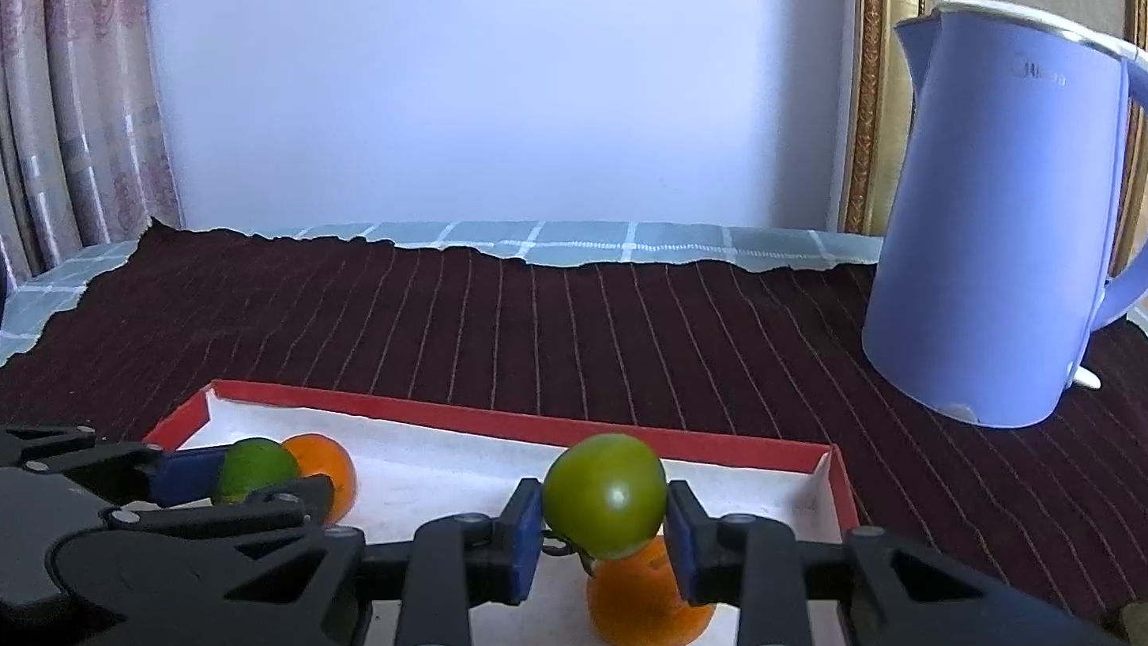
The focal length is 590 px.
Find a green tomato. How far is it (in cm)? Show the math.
Position in the image: (606, 487)
Edge pixels: (604, 434), (604, 558)
Size in pixels = 558 - 434 = 124 px
True size ≈ 2.9 cm
Distance from the camera = focal length * true size / size in pixels = 590 * 2.9 / 124 = 13.8 cm
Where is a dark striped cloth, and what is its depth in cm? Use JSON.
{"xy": [1076, 508], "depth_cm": 22.5}
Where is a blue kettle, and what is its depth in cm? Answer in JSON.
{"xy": [992, 290], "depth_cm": 26.8}
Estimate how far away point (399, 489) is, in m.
0.255
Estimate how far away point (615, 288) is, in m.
0.433
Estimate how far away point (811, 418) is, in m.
0.302
